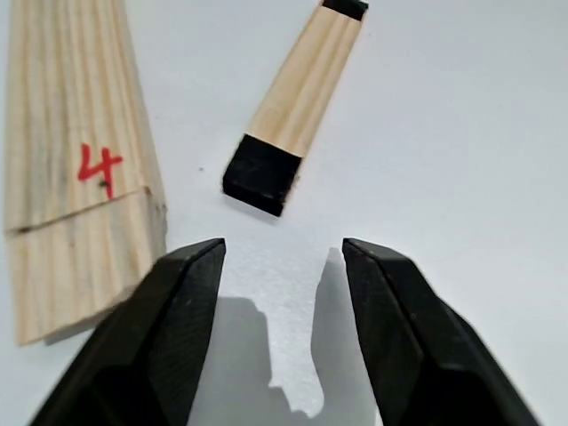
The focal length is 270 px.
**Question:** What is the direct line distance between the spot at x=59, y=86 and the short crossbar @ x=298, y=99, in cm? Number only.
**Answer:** 10.6

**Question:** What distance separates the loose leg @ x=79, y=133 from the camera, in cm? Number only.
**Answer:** 11.2

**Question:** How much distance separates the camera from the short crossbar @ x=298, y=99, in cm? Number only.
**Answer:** 13.3

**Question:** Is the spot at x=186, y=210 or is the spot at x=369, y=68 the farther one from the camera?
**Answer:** spot at x=369, y=68

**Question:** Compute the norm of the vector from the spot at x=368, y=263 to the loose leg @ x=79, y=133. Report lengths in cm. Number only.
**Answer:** 12.2

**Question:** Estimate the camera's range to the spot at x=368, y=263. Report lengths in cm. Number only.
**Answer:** 7.5

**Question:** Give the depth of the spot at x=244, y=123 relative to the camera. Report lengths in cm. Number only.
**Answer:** 13.8

